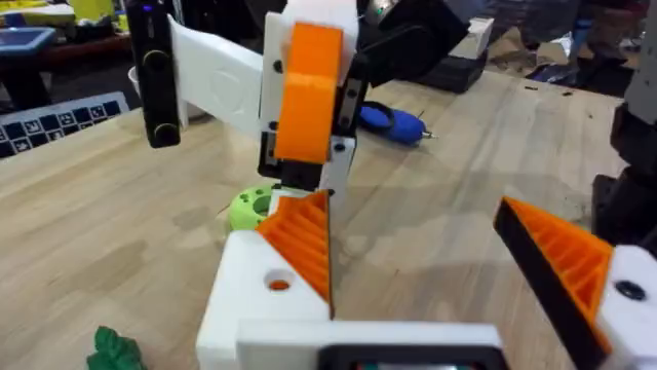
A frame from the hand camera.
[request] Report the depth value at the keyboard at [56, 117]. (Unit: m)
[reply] 1.339 m
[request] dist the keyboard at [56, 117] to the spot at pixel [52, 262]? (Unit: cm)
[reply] 123.8 cm
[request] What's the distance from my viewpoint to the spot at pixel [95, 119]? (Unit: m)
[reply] 1.415 m
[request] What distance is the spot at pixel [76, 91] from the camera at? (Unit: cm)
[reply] 294.6 cm
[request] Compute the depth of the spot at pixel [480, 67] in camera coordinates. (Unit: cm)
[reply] 82.0 cm
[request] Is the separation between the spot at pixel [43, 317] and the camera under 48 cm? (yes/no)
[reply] yes
